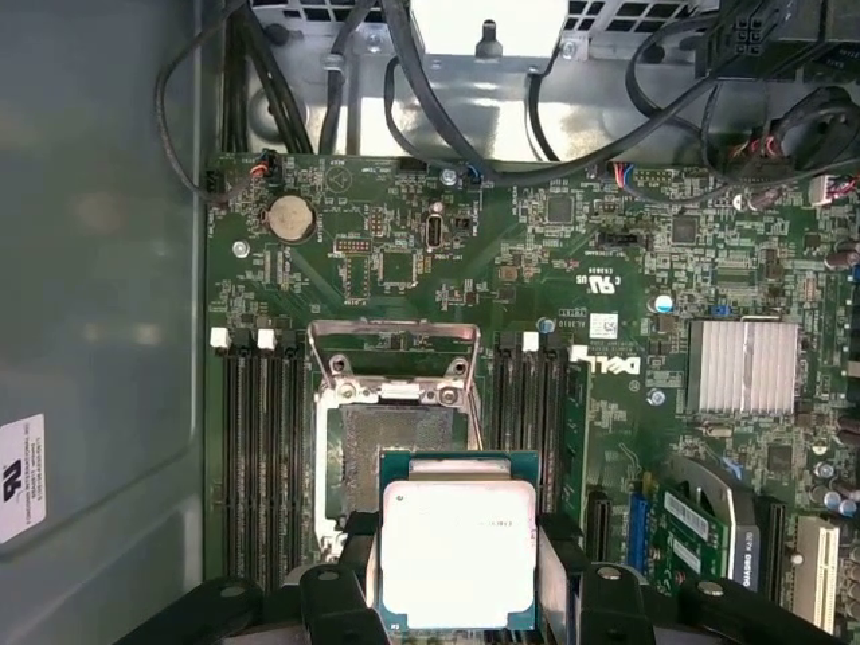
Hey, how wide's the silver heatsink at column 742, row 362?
About 4.8 centimeters
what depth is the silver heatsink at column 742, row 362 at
About 23.9 centimeters
